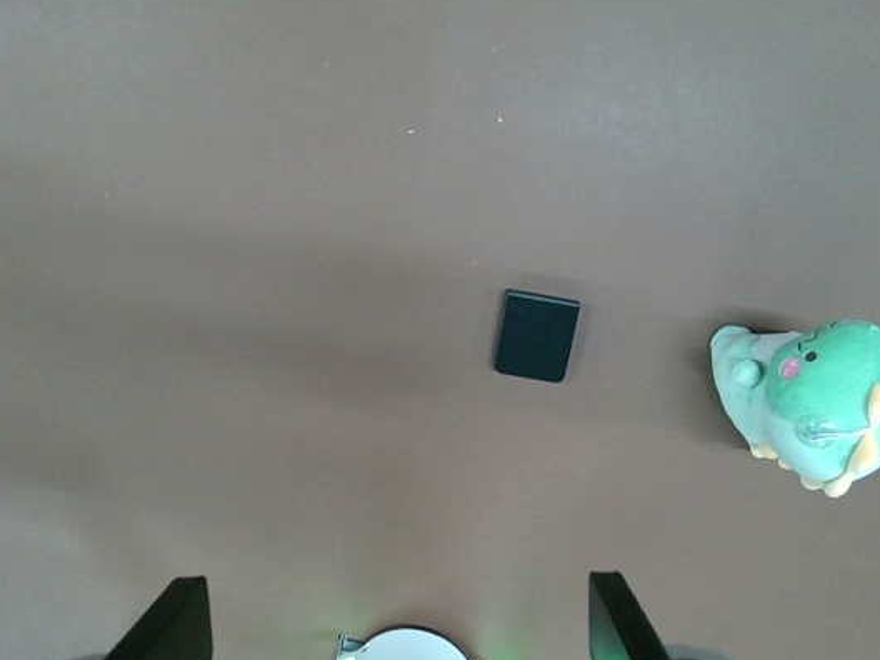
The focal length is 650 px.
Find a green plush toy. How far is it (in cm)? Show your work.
Location: (822, 402)
Opposite edges: (813, 332), (820, 487)
Span in the image = √((820 - 813)² + (487 - 332)²) = 155 px
Physical span ≈ 11.9 cm
Distance = focal length · physical span / span in the image = 650 · 11.9 / 155 = 49.9 cm
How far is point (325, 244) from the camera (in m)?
0.64
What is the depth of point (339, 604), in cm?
75.5
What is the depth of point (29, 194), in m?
0.66
